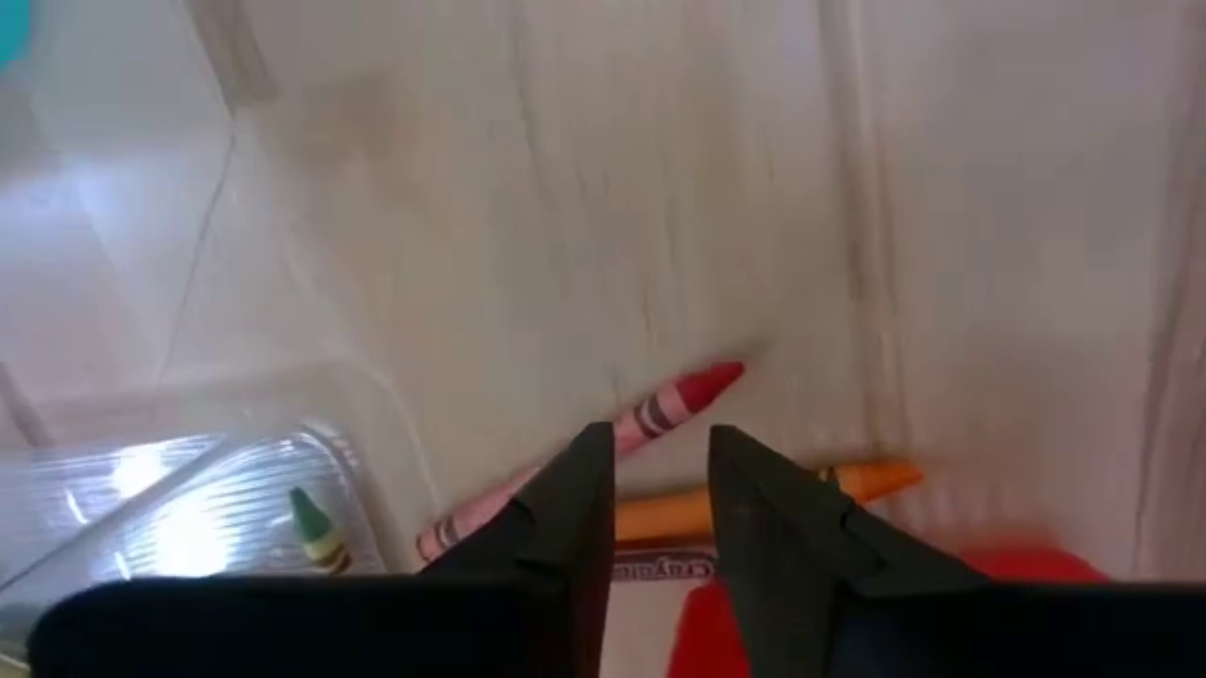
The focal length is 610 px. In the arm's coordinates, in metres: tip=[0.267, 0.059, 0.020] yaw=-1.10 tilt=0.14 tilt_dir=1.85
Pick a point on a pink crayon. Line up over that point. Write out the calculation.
Pink crayon: pixel (688, 394)
Going straight down, the gripper lands at: (671, 399)
Gap right in the picture ≈ 0.004 m
Gap up in the picture ≈ 0.001 m
Picture right, in the arm's axes = (cos(yaw), sin(yaw)) = (cos(-1.10), sin(-1.10)) = (0.454, -0.891)
Picture up, in the arm's axes = (-sin(yaw), cos(yaw)) = (0.891, 0.454)
Move = gap right * picture right + gap up * picture up = 0.004 * (0.454, -0.891) + 0.001 * (0.891, 0.454) = (0.003, -0.003) m
Target = tip + move = (0.267, 0.059) + (0.003, -0.003) = (0.270, 0.056) m
Distance to move = sqrt(0.003^2 + (-0.003)^2) = 0.004 m
Lined up already (within 0.02 m)? 0.004 < 0.02, so yes
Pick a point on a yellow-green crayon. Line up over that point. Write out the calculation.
Yellow-green crayon: pixel (321, 537)
Going straight down, the gripper lands at: (671, 399)
Gap right in the picture ≈ -0.088 m
Gap up in the picture ≈ -0.042 m
Picture right, in the arm's axes = (cos(yaw), sin(yaw)) = (cos(-1.10), sin(-1.10)) = (0.454, -0.891)
Picture up, in the arm's axes = (-sin(yaw), cos(yaw)) = (0.891, 0.454)
Move = gap right * picture right + gap up * picture up = -0.088 * (0.454, -0.891) + (-0.042) * (0.891, 0.454) = (-0.077, 0.059) m
Target = tip + move = (0.267, 0.059) + (-0.077, 0.059) = (0.190, 0.118) m
Distance to move = sqrt((-0.077)^2 + 0.059^2) = 0.097 m
Lined up already (within 0.02 m)? 0.097 >= 0.02, so no
